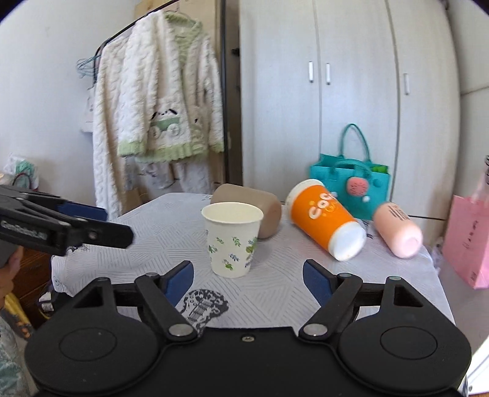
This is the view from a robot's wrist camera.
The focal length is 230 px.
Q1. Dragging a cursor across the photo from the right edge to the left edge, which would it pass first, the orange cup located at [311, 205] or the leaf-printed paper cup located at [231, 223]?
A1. The orange cup

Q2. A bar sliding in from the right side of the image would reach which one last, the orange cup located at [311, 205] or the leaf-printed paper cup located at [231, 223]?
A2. The leaf-printed paper cup

